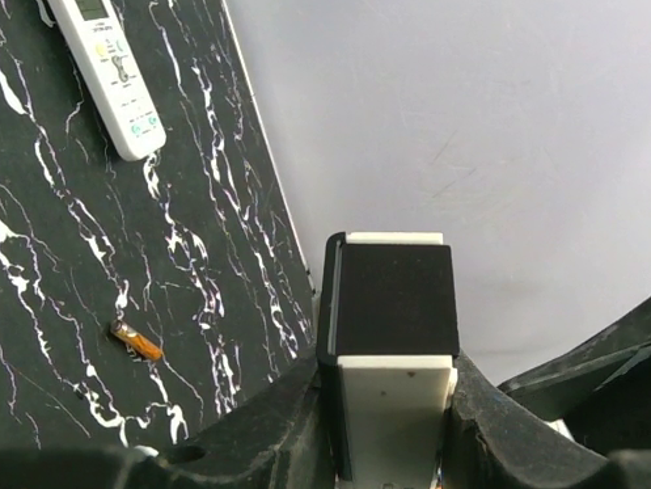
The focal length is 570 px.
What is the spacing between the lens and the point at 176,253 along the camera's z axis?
1.556ft

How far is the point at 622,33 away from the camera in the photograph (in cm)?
61.0

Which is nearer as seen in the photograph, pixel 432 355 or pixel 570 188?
pixel 432 355

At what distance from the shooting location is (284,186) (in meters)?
0.779

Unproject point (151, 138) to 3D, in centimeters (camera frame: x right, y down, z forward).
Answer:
(-12.5, -7.6, 43.6)

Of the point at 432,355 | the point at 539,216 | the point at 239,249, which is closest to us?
the point at 432,355

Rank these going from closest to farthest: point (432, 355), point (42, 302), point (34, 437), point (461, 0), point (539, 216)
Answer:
point (432, 355), point (34, 437), point (42, 302), point (461, 0), point (539, 216)

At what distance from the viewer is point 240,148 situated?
0.627 m

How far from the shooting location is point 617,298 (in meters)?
0.720

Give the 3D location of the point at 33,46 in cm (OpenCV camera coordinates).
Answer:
(-17.6, -11.9, 37.4)

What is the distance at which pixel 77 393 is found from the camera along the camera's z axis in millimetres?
349

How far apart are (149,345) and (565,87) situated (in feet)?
1.750

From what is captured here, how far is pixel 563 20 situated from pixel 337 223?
14.68 inches

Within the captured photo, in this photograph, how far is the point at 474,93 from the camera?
67.5 centimetres

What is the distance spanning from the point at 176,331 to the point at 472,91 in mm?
445

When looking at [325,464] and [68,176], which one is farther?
[68,176]

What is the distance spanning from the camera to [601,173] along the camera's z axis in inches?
26.30

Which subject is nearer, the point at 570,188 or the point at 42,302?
the point at 42,302

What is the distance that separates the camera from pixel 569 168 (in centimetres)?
67.7

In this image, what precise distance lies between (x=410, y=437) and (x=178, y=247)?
1.308 ft

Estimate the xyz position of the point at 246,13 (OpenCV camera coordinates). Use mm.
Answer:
(-92, -276, 714)

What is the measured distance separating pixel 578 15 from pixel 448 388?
0.648 m

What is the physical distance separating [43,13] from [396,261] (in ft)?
1.223
